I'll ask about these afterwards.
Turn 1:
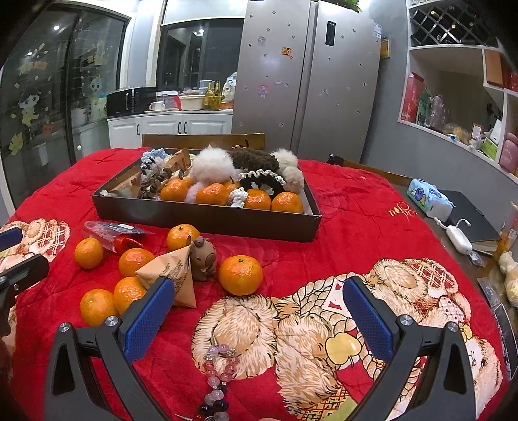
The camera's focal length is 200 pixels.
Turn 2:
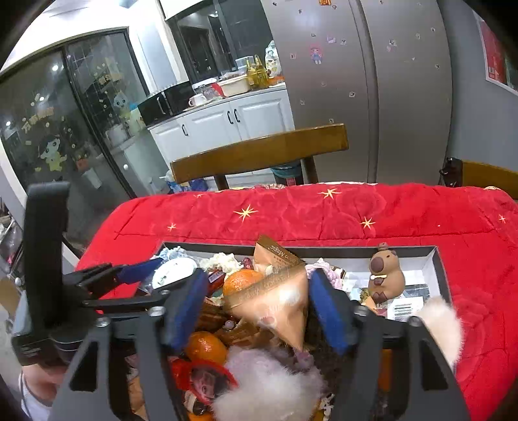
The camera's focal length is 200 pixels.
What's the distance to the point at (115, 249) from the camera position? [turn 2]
12.6 inches
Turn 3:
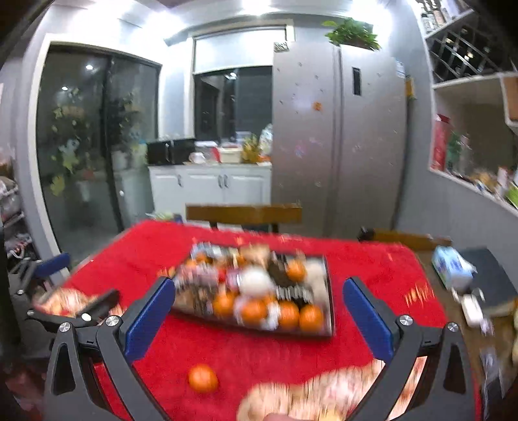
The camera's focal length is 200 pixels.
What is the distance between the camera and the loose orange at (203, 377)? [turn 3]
7.6 inches
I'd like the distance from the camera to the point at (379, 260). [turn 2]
5.4 inches
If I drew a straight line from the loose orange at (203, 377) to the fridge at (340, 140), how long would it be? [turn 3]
50.9 inches
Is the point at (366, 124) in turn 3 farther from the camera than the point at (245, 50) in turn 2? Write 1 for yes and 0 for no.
0
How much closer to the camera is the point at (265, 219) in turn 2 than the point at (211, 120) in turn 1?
52.5 inches
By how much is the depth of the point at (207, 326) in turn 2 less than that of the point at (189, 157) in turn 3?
72.2 inches
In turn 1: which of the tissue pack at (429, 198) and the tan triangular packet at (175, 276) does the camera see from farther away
The tissue pack
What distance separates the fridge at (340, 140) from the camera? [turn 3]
43.4 inches
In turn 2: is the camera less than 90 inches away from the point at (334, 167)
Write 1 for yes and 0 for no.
1
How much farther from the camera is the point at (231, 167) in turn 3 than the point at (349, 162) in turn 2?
33.2 inches
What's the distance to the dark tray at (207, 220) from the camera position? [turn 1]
9.0 inches
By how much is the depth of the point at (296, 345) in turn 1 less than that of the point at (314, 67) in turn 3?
31.3 inches
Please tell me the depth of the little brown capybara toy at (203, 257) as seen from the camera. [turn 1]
6.4 inches
